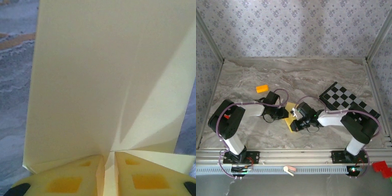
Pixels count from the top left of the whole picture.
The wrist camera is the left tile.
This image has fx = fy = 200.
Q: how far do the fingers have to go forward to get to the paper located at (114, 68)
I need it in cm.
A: 0.8cm
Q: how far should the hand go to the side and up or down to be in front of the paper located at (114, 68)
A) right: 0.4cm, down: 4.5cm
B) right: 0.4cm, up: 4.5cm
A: B
